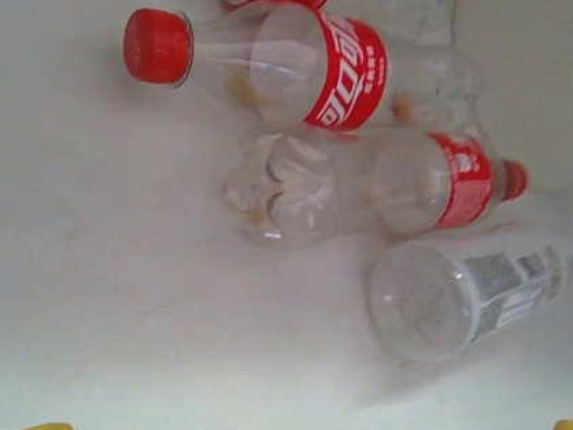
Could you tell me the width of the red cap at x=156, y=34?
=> 2.9 cm.
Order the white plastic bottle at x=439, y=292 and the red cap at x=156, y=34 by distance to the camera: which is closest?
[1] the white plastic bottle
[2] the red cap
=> [2]
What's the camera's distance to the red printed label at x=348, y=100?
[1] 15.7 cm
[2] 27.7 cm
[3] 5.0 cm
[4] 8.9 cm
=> [2]
